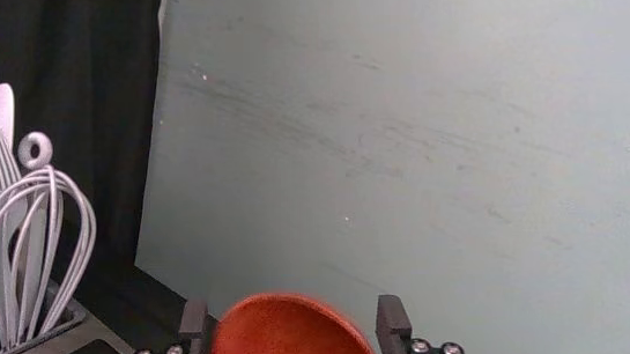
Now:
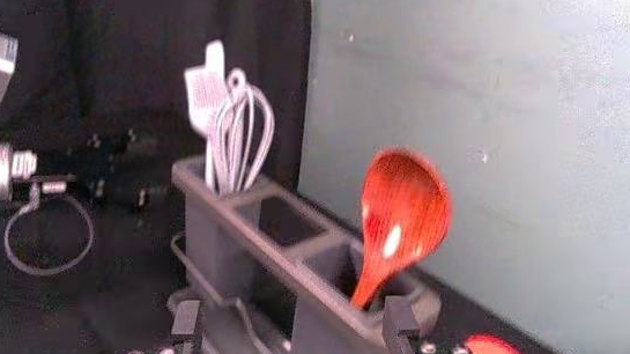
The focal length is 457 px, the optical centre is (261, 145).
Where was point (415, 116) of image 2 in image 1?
[274, 168]
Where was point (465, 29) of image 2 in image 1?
[329, 79]
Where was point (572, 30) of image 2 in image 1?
[435, 91]
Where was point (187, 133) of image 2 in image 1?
out of view
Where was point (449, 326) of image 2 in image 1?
out of view
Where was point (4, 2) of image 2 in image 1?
out of view
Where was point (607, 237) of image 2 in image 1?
[463, 303]
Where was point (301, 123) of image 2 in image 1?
[143, 169]
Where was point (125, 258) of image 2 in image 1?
out of view
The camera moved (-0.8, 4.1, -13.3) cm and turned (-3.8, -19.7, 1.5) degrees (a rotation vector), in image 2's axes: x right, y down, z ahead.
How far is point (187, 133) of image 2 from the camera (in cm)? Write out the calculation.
Same point in image 1: out of view, so can't triangulate
Depth ≈ 88.6 cm
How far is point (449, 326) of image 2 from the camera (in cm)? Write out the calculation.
Same point in image 1: out of view, so can't triangulate
Depth ≈ 46.0 cm
